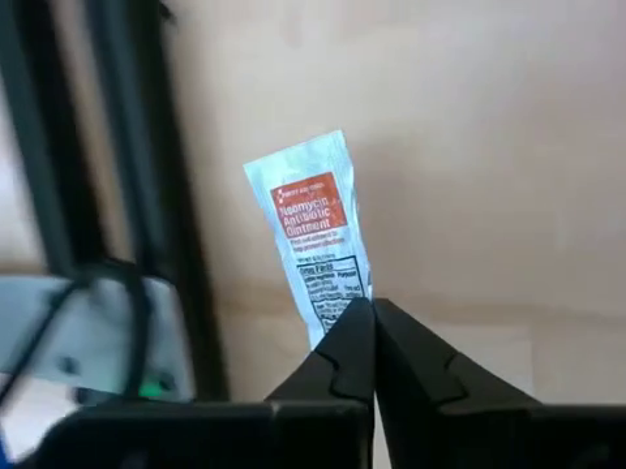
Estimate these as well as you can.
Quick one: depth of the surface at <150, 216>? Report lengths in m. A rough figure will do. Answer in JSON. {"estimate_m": 0.15}
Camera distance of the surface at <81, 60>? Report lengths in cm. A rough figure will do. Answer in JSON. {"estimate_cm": 18}
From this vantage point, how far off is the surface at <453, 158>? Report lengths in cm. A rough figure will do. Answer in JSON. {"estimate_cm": 12}
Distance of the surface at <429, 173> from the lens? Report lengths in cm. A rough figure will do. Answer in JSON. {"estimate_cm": 13}
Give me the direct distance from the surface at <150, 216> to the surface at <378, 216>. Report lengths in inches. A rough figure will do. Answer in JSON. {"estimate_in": 3}
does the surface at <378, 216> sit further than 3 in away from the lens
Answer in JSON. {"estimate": true}
